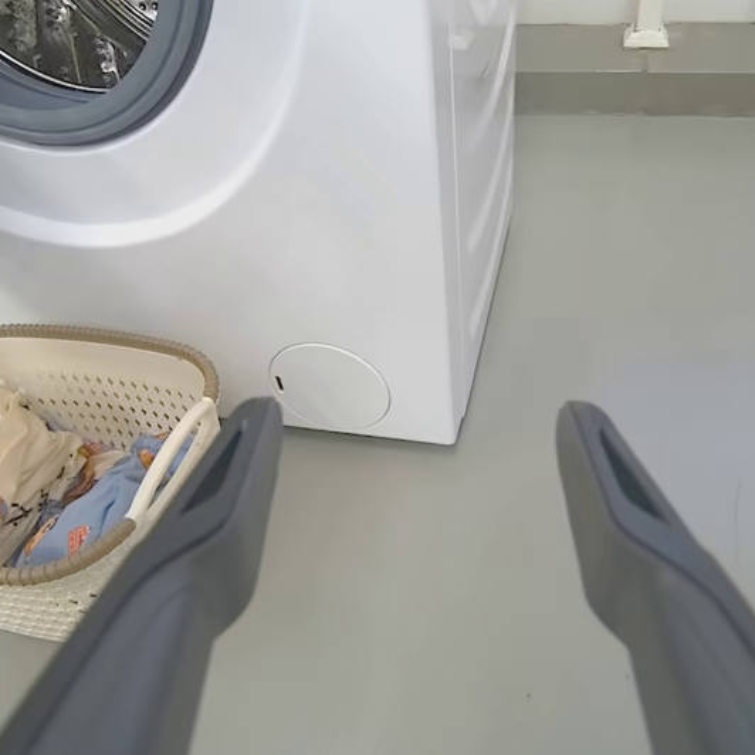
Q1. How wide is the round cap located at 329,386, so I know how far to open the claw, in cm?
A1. 10.1

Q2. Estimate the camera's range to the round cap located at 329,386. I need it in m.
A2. 0.572

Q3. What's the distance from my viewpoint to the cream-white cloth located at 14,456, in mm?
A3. 531

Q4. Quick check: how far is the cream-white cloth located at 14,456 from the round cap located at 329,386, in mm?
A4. 245

